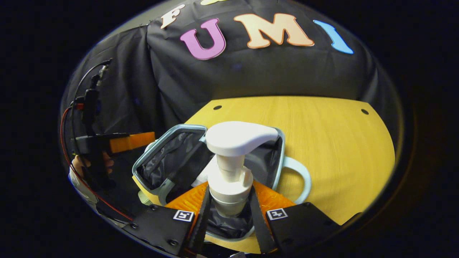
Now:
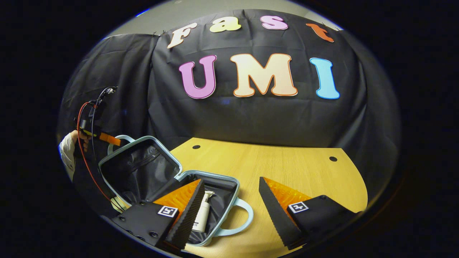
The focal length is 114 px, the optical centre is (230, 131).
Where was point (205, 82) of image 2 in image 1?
[213, 42]
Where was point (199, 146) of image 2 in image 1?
[220, 106]
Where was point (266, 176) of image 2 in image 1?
[305, 126]
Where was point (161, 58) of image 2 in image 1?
[158, 38]
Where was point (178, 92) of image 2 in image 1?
[186, 59]
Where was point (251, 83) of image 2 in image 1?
[263, 35]
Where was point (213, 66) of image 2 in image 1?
[218, 27]
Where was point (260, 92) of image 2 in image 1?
[276, 43]
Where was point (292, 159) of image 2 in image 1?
[326, 110]
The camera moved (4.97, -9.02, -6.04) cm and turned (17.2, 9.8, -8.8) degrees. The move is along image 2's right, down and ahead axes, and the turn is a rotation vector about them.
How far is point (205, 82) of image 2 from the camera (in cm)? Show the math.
In image 1: (213, 42)
Lens distortion: too large to triangulate
Depth by eye ≈ 67.1 cm
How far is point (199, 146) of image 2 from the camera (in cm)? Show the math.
In image 1: (220, 106)
Lens distortion: too large to triangulate
Depth by eye ≈ 74.2 cm
